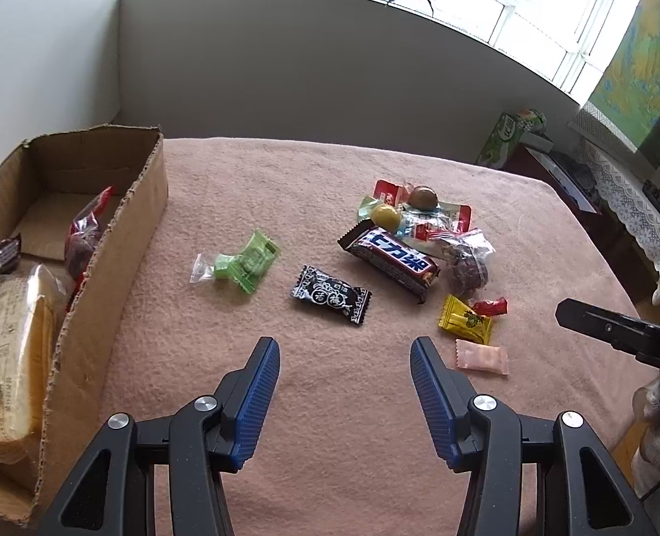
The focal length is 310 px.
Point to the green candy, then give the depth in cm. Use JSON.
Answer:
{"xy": [245, 264], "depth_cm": 19.9}

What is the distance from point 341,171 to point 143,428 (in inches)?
11.51

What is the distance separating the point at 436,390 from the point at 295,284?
5.66 inches

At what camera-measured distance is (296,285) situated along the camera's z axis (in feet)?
0.679

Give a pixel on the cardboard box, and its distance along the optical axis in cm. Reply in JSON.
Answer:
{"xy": [115, 251], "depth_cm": 13.6}

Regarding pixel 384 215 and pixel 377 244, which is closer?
pixel 377 244

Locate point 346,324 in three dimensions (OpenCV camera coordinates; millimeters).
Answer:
(10, 37, 200)

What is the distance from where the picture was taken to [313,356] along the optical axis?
179mm

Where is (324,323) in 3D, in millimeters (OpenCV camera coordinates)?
(-4, 36, 197)

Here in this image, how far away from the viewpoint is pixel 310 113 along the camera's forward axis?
2.368ft

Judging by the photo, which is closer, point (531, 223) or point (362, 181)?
point (362, 181)

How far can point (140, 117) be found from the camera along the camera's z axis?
1.953 ft

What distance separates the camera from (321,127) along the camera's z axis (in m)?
0.763

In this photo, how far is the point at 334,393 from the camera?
0.546ft

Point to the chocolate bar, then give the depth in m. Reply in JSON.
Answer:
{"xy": [391, 259], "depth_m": 0.224}

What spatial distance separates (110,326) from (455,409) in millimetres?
172

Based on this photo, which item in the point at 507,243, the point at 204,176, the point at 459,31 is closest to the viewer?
the point at 204,176

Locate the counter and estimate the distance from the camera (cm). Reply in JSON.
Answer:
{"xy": [351, 433], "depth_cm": 15.3}

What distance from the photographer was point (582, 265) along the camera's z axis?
0.329 metres

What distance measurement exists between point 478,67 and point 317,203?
78.5cm

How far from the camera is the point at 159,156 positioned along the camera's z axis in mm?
180
